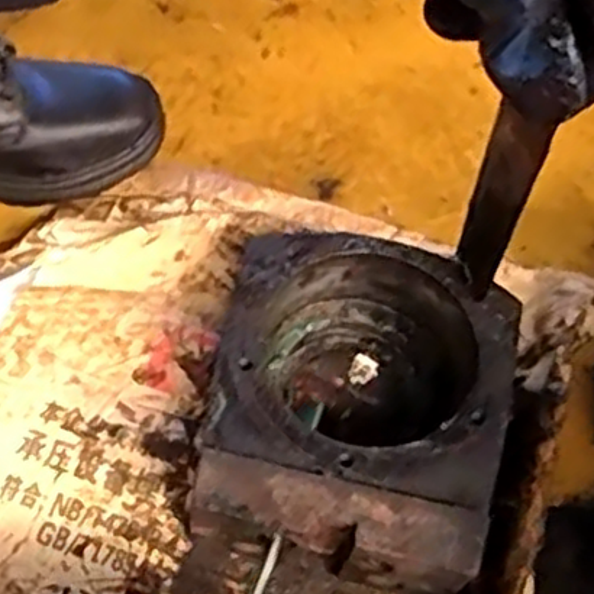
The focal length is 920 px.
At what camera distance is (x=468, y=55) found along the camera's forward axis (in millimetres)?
713

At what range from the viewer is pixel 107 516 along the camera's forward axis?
519 millimetres

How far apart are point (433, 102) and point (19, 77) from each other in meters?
0.297

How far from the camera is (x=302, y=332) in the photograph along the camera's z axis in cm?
56.9

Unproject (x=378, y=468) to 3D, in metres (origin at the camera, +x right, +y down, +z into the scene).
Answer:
(0.042, 0.089, 0.476)

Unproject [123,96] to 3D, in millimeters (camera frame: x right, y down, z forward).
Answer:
(-120, -138, 640)

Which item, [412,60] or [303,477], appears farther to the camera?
[412,60]

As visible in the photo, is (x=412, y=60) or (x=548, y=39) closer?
(x=548, y=39)

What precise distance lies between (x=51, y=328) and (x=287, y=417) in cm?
17.1

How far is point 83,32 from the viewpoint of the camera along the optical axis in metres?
0.753

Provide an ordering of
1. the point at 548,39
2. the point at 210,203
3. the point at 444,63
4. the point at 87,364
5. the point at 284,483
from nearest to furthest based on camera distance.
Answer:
the point at 548,39 → the point at 284,483 → the point at 87,364 → the point at 210,203 → the point at 444,63

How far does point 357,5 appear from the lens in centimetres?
75.4

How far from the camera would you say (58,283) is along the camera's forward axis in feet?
1.884

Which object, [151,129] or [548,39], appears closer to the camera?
[548,39]

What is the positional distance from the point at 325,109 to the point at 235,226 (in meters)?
0.145

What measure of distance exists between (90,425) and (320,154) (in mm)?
268

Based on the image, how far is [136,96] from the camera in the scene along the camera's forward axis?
64.4 centimetres

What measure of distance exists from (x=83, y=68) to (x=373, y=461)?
0.350 meters

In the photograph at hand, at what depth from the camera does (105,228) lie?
611mm

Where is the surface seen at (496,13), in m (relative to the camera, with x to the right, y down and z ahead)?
(0.066, -0.095, 0.326)

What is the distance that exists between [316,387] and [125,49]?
328mm

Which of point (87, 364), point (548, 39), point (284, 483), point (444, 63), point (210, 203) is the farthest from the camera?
point (444, 63)

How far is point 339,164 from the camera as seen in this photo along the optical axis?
2.219ft
